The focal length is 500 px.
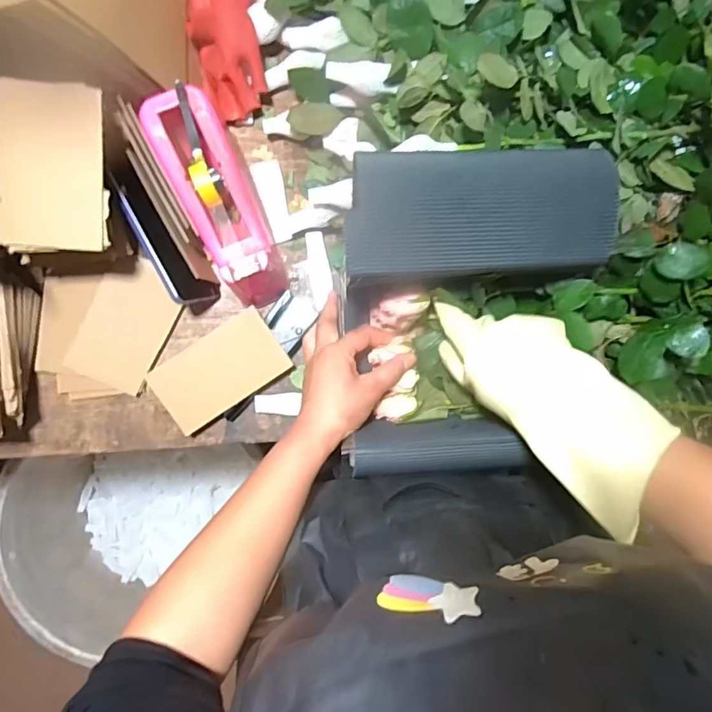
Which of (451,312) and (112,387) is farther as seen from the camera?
(112,387)

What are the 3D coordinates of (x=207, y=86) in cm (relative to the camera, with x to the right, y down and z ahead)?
(-16.0, -29.2, 55.5)

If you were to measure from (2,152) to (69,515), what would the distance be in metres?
0.939

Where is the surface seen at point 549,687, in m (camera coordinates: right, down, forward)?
(0.076, 0.129, 0.194)

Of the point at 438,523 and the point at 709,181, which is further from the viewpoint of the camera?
the point at 709,181

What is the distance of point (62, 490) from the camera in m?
1.134

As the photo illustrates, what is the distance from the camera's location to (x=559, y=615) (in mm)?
222

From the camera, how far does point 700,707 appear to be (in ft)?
0.613

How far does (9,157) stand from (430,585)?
1.606ft

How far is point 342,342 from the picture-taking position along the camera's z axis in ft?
1.588

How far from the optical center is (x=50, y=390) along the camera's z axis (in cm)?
57.5

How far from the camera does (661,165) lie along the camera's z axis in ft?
1.680

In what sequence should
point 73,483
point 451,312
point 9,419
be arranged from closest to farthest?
1. point 451,312
2. point 9,419
3. point 73,483

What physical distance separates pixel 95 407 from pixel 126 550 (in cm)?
81.5

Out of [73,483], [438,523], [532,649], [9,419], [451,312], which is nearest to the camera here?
[532,649]

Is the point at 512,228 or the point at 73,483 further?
the point at 73,483

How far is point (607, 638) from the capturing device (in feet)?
0.690

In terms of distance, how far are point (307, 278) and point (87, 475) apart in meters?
0.920

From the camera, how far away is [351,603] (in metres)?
0.251

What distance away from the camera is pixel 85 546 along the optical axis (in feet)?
3.841

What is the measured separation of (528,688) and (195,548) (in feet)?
0.917

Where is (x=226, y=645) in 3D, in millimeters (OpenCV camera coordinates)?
(-91, 207, 365)

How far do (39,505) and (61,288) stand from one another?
2.396 feet
